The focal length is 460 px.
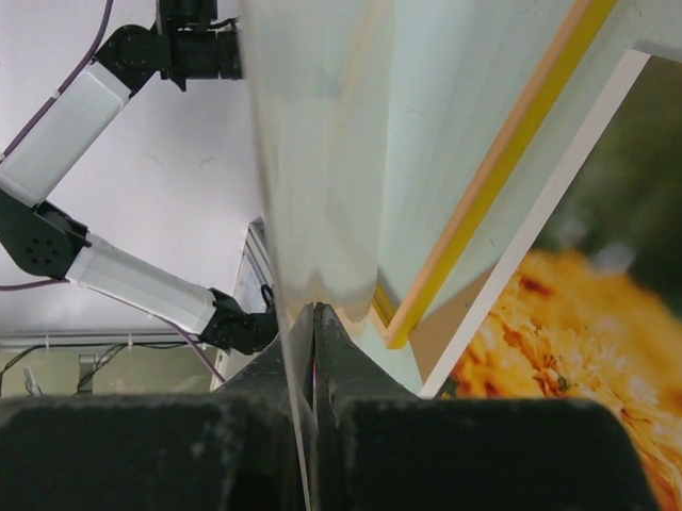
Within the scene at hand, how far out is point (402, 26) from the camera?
52.9cm

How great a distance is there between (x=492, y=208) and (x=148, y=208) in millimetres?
687

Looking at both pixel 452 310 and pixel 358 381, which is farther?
pixel 452 310

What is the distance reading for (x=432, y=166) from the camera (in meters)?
0.47

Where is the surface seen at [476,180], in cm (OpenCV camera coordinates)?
(11.6, -6.5, 40.2)

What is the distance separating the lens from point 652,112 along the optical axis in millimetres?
287

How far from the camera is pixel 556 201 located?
0.34 m

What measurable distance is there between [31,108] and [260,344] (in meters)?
0.53

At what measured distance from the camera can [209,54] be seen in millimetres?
530

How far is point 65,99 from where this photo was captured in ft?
1.57

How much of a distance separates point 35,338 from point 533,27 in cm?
100.7

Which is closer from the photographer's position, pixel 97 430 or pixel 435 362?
pixel 97 430

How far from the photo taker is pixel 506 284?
0.37m

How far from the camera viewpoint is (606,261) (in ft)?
1.00

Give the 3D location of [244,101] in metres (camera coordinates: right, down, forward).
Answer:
(-0.178, -0.282, 0.831)

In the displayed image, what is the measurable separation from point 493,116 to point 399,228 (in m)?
0.16

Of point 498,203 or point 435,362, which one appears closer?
point 498,203
